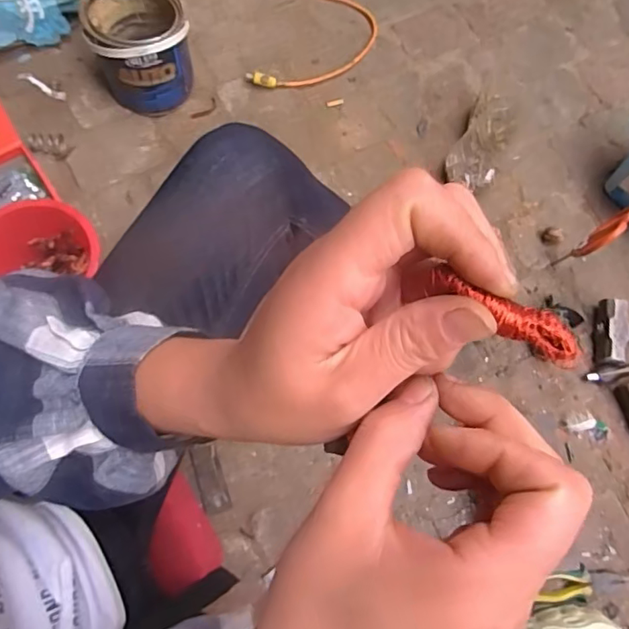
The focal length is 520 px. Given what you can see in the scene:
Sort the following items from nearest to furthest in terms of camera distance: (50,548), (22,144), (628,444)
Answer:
(50,548) < (628,444) < (22,144)

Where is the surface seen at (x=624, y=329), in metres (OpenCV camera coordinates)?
(0.493, 0.024, 0.824)

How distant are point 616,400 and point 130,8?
1.06 metres

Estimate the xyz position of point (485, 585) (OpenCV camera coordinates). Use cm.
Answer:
(4.8, 7.7, 14.6)

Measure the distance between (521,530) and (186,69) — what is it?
96.1cm

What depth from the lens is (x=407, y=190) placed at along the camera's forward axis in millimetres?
155

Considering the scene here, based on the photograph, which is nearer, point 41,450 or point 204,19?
point 41,450

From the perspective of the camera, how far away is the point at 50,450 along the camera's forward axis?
0.887 feet

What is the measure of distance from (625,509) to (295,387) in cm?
81.0

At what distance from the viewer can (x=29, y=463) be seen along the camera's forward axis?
26.8 centimetres

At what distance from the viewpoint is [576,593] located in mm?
729

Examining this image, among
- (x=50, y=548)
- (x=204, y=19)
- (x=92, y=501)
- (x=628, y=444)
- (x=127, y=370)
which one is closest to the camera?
(x=127, y=370)

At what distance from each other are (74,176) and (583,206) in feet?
3.02

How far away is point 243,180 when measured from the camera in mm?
445

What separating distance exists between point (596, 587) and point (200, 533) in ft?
1.86

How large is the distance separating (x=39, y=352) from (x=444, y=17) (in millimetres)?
1060

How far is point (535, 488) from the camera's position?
6.10 inches

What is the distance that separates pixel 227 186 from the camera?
0.44 meters

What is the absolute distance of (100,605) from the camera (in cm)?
39.1

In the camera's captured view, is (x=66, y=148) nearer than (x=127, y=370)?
No

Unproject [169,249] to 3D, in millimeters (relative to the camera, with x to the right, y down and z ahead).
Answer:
(-126, -57, 455)

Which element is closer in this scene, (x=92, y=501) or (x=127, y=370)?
(x=127, y=370)

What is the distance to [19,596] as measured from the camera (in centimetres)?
33.9
